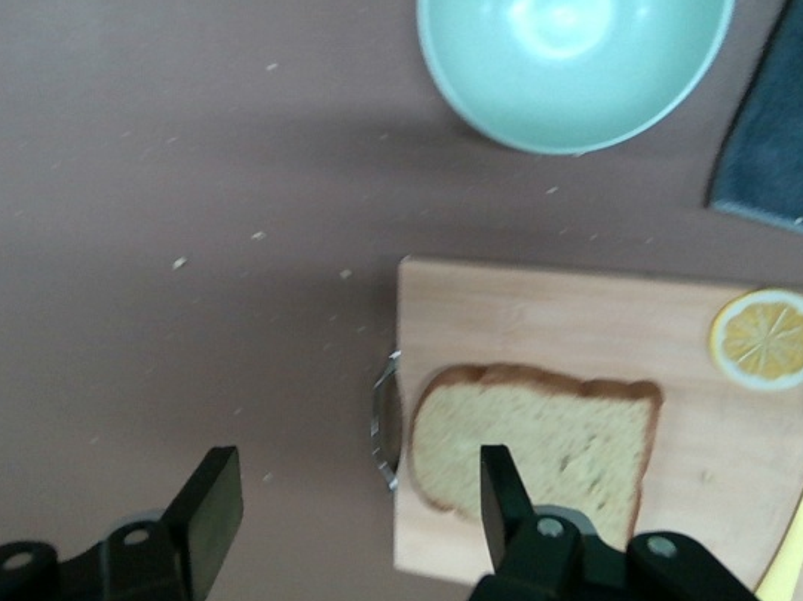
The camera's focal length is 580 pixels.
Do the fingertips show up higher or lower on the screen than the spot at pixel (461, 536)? In the image, the fingertips appear higher than the spot at pixel (461, 536).
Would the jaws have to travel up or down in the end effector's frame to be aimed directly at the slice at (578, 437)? For pointing at the slice at (578, 437), the required vertical shift in the tool frame is down.
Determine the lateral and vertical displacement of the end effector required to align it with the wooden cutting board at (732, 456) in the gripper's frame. To line the gripper up with the wooden cutting board at (732, 456) in its own frame, it should move 21.0 centimetres right and 7.7 centimetres down.
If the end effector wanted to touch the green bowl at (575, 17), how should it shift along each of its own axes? Travel 10.2 centimetres right, 16.6 centimetres up and 14.5 centimetres forward.
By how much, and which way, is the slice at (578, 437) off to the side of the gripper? I'd say 11.9 centimetres right.
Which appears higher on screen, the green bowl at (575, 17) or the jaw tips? The green bowl at (575, 17) is higher in the shot.
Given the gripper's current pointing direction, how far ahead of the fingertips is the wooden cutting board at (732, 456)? 16.2 centimetres along the approach axis.
